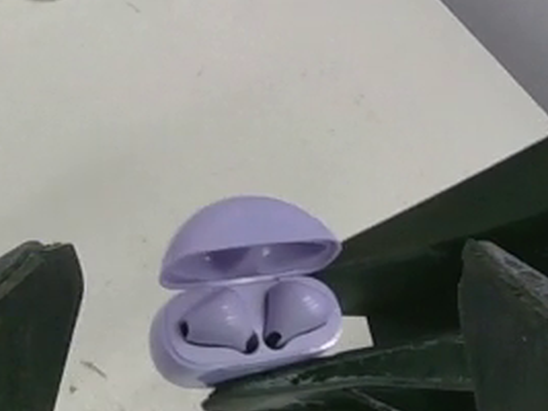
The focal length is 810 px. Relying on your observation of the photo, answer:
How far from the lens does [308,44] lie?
63.7cm

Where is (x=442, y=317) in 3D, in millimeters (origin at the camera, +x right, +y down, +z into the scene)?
(53, 35, 255)

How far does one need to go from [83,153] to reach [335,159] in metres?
0.19

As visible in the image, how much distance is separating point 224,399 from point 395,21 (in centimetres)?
55.2

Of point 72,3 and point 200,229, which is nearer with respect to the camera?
point 200,229

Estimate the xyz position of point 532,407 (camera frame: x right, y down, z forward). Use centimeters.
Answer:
(3.4, 2.7, 10.9)

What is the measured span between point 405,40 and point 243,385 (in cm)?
54.1

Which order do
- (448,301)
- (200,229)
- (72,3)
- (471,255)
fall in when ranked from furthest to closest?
(72,3), (448,301), (200,229), (471,255)

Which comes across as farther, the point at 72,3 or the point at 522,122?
the point at 522,122

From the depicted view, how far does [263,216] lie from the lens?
19.6 cm

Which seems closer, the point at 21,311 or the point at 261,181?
the point at 21,311

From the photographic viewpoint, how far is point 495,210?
22.4 cm

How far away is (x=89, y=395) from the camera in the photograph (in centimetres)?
43.5

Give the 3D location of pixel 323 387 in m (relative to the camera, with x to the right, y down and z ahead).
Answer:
(0.012, 0.046, 0.209)

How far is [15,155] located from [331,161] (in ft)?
0.75

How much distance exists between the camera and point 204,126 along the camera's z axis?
55.2cm

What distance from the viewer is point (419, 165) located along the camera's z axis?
24.89 inches

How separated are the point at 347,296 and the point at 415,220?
0.03 meters

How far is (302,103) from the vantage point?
1.985 ft

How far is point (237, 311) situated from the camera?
0.19 m

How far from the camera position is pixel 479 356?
13.8 cm

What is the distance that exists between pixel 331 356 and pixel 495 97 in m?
0.56

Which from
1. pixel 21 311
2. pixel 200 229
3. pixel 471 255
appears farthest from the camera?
pixel 200 229
